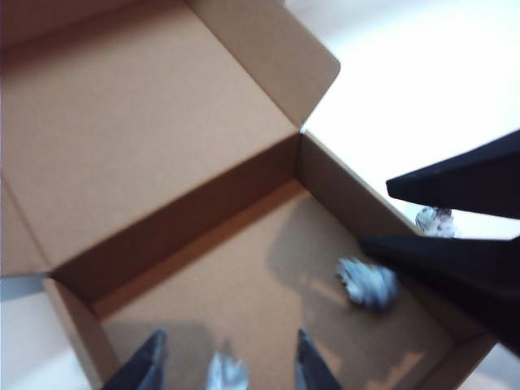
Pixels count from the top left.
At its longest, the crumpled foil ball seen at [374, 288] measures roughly 4.3 cm.
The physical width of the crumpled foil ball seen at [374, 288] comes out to 3.0 cm.
